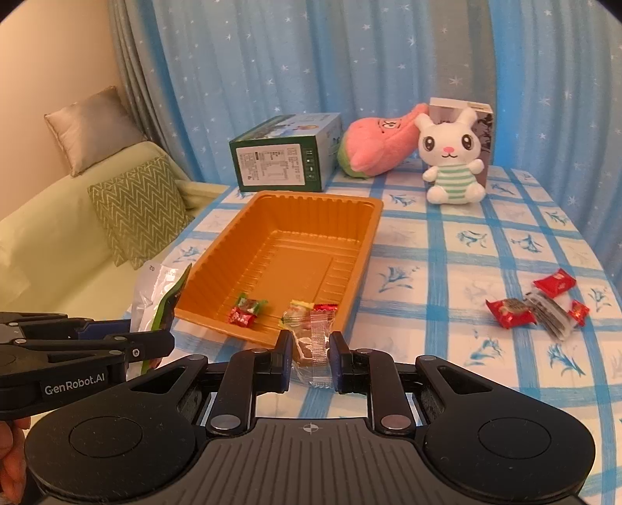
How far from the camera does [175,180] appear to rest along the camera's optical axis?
1.282 metres

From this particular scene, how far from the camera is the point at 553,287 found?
0.983 feet

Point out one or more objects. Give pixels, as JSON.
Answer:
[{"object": "small clear-wrapped biscuit", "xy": [312, 342]}]

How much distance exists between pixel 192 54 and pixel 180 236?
961mm

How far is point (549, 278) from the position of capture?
0.316 m

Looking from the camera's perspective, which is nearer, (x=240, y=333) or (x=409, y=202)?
(x=240, y=333)

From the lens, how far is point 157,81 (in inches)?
40.79

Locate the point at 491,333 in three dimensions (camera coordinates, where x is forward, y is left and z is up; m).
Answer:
(0.297, -0.221, -0.078)

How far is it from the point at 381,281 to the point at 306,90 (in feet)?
2.378

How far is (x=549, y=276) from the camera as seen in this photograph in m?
0.320

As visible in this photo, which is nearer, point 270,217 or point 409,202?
point 270,217

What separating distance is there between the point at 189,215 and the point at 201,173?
0.852 ft

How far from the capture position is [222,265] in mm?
399

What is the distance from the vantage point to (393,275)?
396 mm

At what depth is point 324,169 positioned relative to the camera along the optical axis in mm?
597

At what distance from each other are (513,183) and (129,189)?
4.354ft

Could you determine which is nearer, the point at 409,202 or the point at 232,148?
the point at 409,202

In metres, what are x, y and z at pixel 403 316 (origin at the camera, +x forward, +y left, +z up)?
(0.343, -0.116, -0.057)
